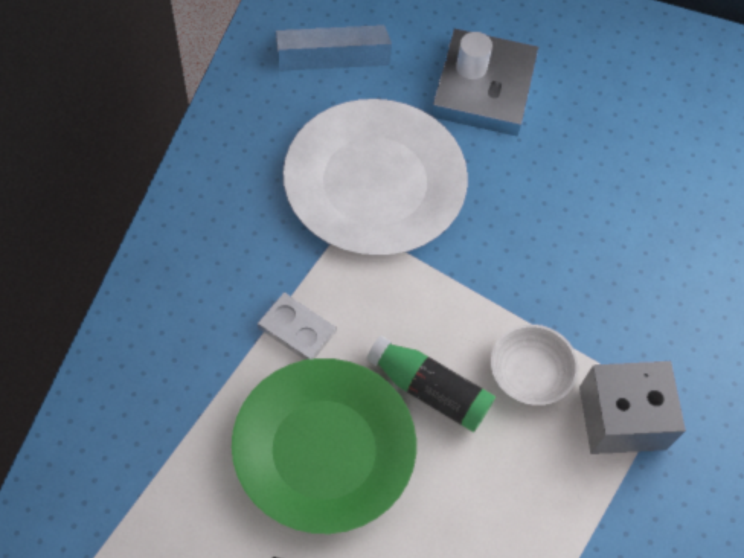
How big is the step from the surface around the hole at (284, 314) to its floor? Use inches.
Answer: 0.3 inches
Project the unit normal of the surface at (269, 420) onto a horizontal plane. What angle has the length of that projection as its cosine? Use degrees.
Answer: 64 degrees
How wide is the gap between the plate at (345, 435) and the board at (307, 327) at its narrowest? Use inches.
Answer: 0.5 inches
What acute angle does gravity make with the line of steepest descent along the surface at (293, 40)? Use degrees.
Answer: 58 degrees
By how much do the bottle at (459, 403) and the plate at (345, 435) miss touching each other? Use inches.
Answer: 0.2 inches
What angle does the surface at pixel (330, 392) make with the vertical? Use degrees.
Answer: 66 degrees
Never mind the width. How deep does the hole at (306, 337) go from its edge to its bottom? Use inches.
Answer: 0.2 inches
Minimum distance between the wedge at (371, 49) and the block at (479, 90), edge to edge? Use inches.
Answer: 2.6 inches
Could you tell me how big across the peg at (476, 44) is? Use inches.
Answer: 1.4 inches
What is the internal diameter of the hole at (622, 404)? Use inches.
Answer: 0.6 inches
